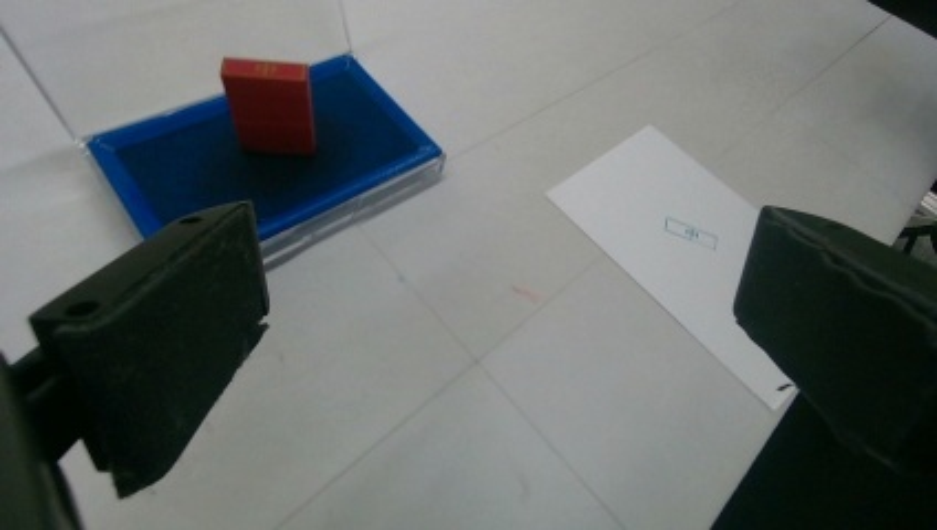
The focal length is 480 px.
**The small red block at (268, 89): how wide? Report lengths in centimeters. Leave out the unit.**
3.3

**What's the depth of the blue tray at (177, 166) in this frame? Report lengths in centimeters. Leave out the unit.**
20.7

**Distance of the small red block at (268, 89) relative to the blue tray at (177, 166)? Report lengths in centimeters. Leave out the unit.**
5.6

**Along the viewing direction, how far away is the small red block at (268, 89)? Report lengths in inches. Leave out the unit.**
7.6

